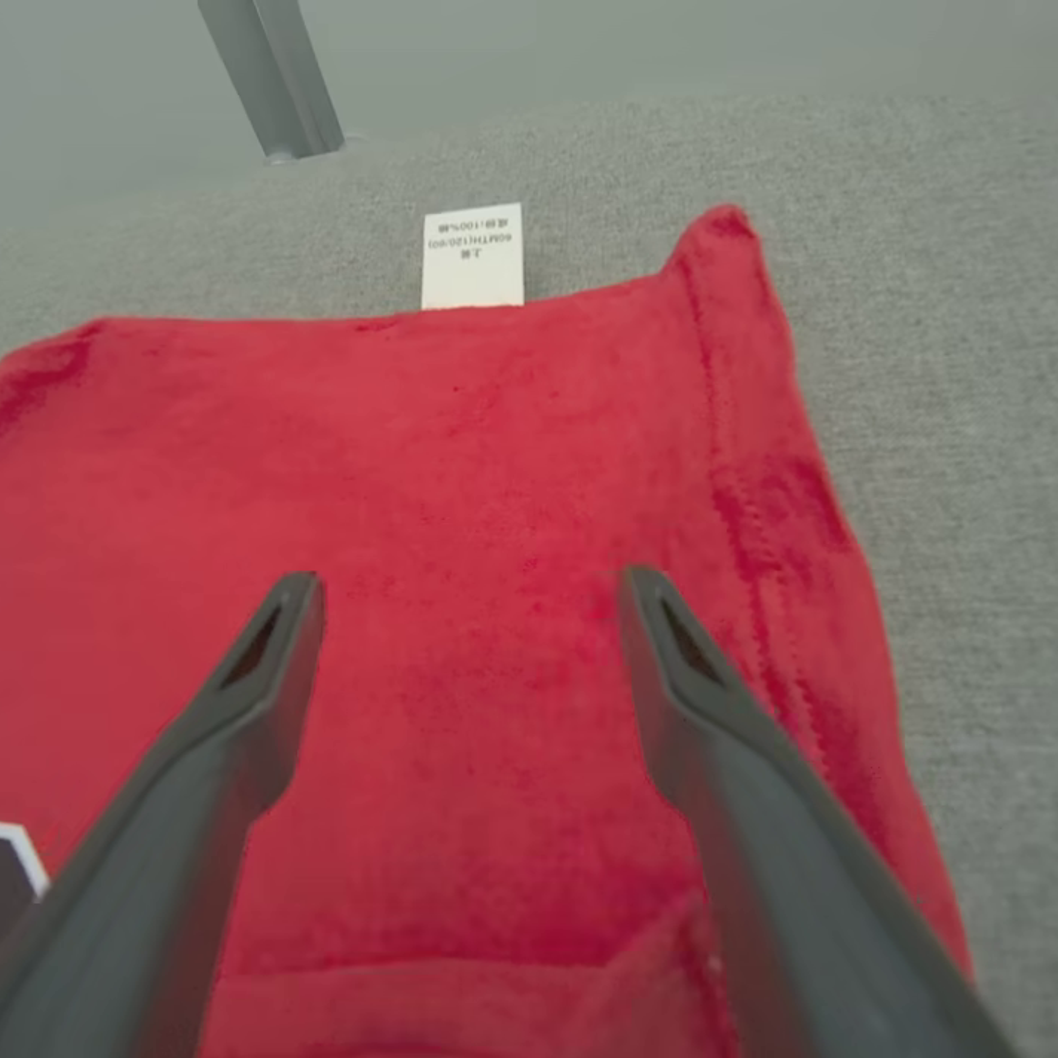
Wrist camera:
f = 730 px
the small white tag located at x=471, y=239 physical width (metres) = 0.026
